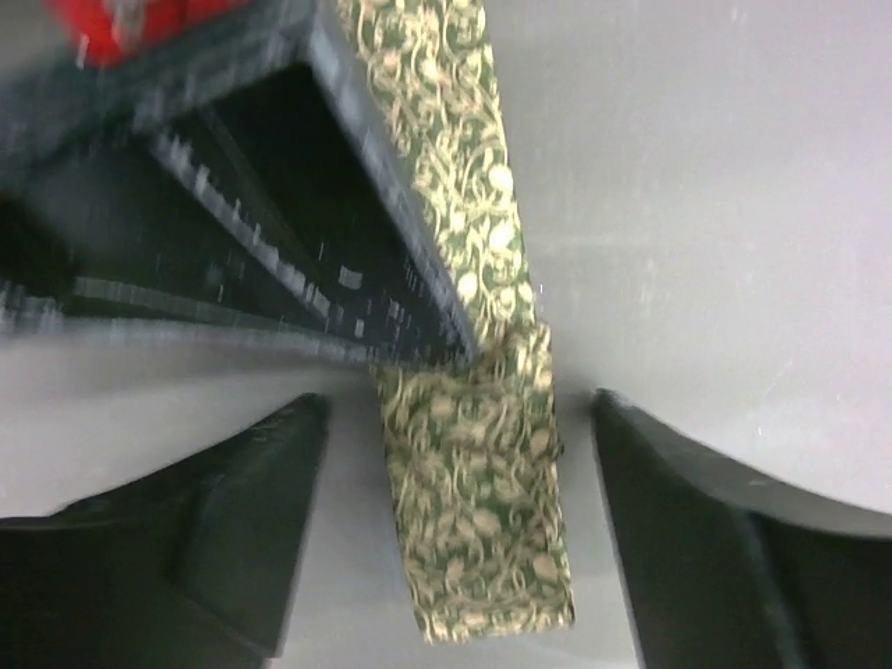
Operator: how far sideways is the fabric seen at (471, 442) from the tool tip
Robot: 0.004 m right
Operator: How far into the scene is the fabric, counting from the camera?
Robot: 0.133 m
